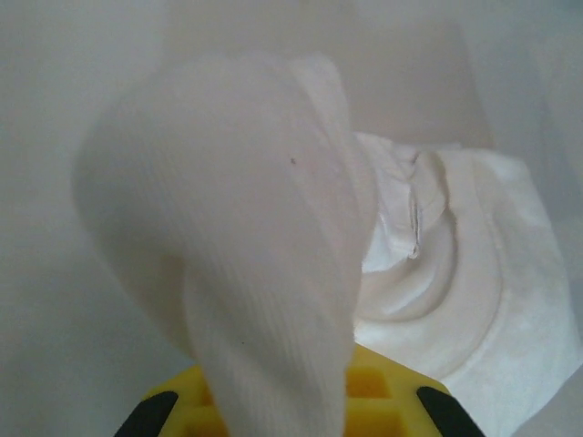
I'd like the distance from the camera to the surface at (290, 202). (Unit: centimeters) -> 10.4cm
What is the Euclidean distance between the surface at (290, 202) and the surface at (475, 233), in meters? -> 0.126m
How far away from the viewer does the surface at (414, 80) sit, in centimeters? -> 24.1cm
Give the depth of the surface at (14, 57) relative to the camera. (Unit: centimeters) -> 13.1cm
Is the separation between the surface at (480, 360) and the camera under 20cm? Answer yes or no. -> yes
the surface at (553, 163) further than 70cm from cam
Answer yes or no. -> no
